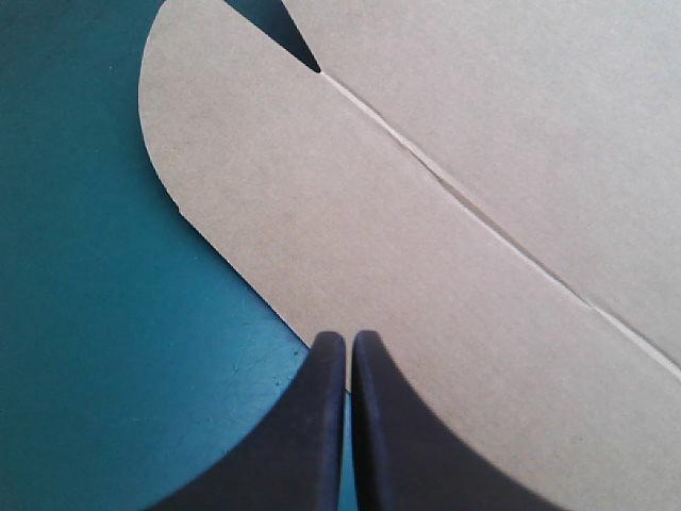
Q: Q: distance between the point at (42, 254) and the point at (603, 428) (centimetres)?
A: 26.9
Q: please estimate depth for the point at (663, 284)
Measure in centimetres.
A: 23.5
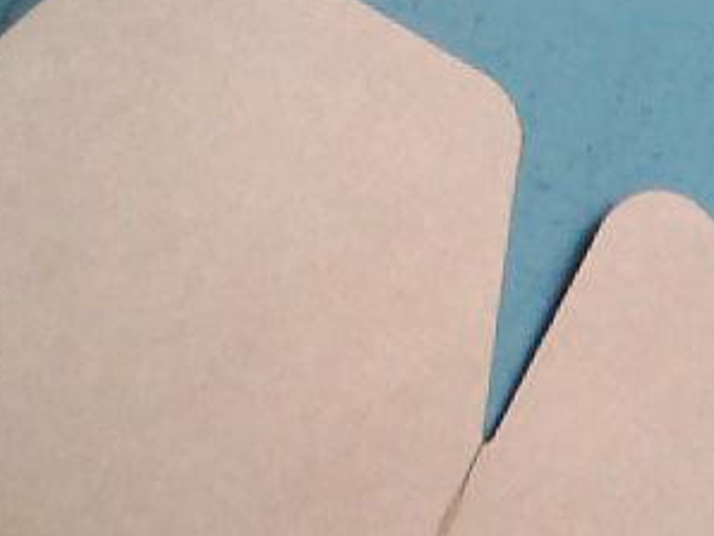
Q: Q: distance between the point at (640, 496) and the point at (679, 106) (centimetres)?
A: 12.3
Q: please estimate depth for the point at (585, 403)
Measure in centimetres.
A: 34.4
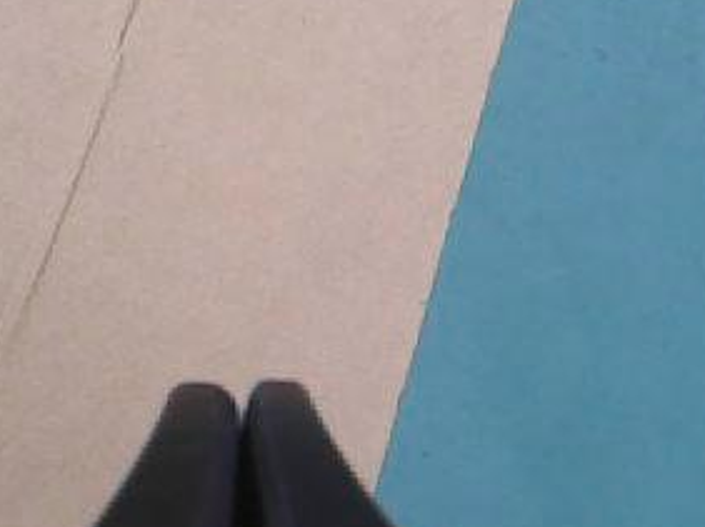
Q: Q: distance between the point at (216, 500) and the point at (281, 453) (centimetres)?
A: 0.9
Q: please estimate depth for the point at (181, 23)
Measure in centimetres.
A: 32.4
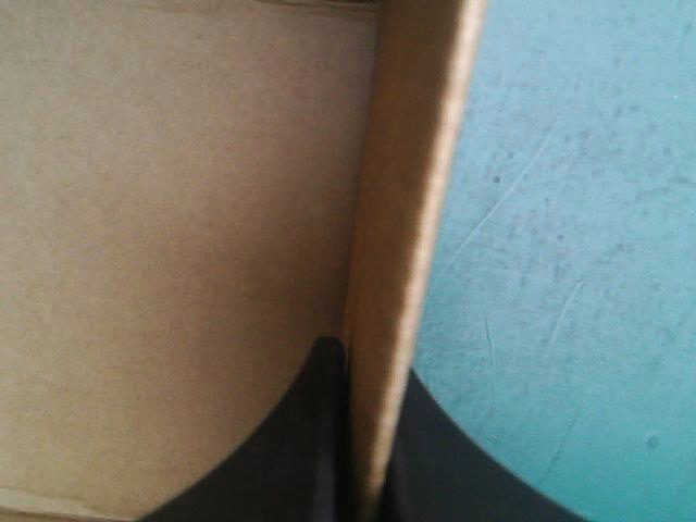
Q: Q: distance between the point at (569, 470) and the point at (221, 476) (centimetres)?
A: 17.4
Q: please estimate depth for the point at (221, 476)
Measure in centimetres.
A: 6.9
